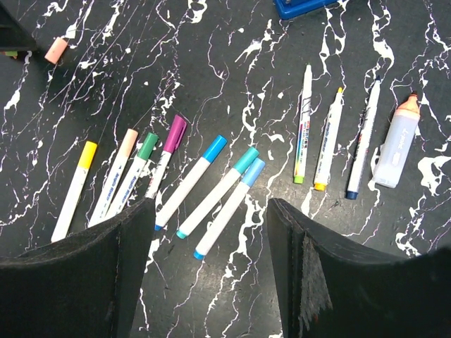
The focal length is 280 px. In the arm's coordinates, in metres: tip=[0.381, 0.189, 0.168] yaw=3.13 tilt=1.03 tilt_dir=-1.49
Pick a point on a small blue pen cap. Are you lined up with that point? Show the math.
Small blue pen cap: at (218, 144)
Where the gripper would land if lowered straight down: (234, 207)
Error right in the image ≈ -0.016 m
Error up in the image ≈ 0.066 m
Image right, in the arm's axes = (cos(yaw), sin(yaw)) = (cos(3.13), sin(3.13)) = (-1.000, 0.012)
Image up, in the arm's axes = (-sin(yaw), cos(yaw)) = (-0.012, -1.000)
Move = error right × image right + error up × image up = -0.016 × (-1.000, 0.012) + 0.066 × (-0.012, -1.000) = (0.015, -0.066) m
Target = tip + move = (0.381, 0.189) + (0.015, -0.066) = (0.396, 0.123) m
Distance to move = √(0.015² + (-0.066)²) = 0.068 m
Lined up (within 0.02 m)? 0.068 ≥ 0.02, so no
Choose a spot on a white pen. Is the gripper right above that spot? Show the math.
White pen: at (80, 175)
Where the gripper would land if lowered straight down: (234, 207)
Error right in the image ≈ -0.171 m
Error up in the image ≈ 0.036 m
Image right, in the arm's axes = (cos(yaw), sin(yaw)) = (cos(3.13), sin(3.13)) = (-1.000, 0.012)
Image up, in the arm's axes = (-sin(yaw), cos(yaw)) = (-0.012, -1.000)
Move = error right × image right + error up × image up = -0.171 × (-1.000, 0.012) + 0.036 × (-0.012, -1.000) = (0.171, -0.038) m
Target = tip + move = (0.381, 0.189) + (0.171, -0.038) = (0.552, 0.151) m
Distance to move = √(0.171² + (-0.038)²) = 0.175 m
Lined up (within 0.02 m)? 0.175 ≥ 0.02, so no
